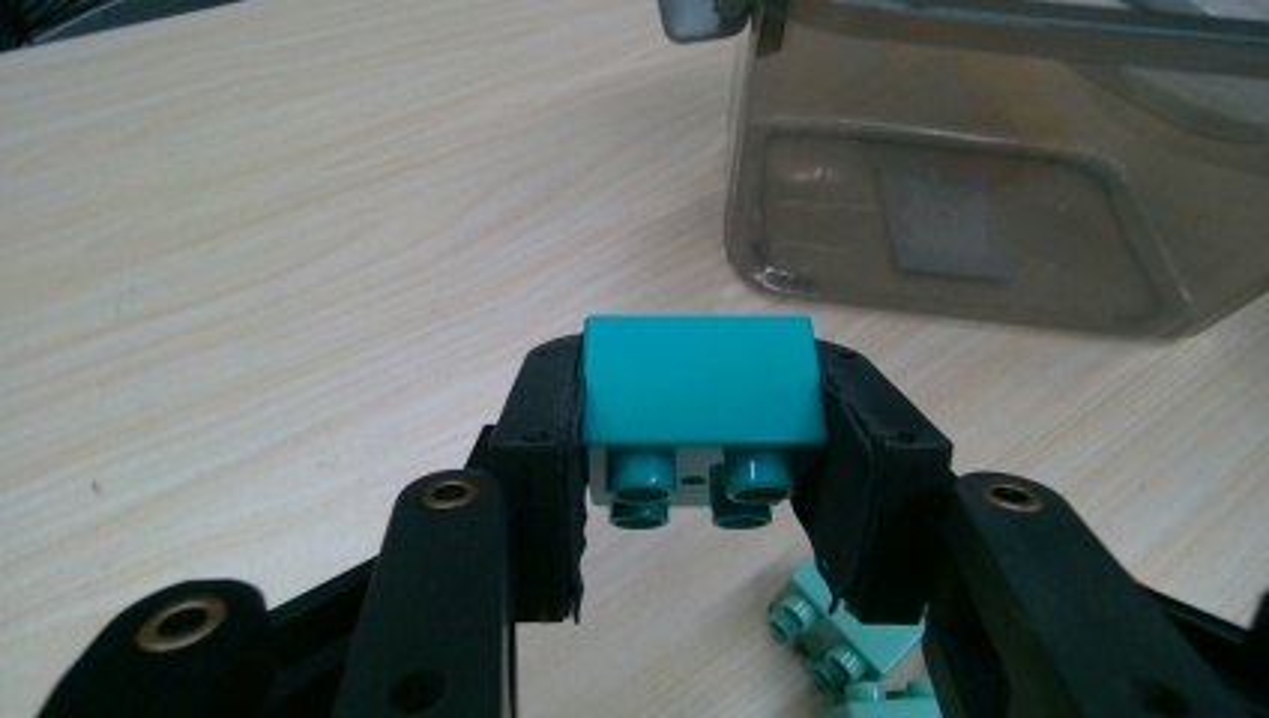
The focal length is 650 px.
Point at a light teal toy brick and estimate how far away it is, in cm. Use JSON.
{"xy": [701, 411], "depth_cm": 9.0}
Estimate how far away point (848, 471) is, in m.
0.080
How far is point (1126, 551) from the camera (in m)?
0.210
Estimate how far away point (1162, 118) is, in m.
0.169
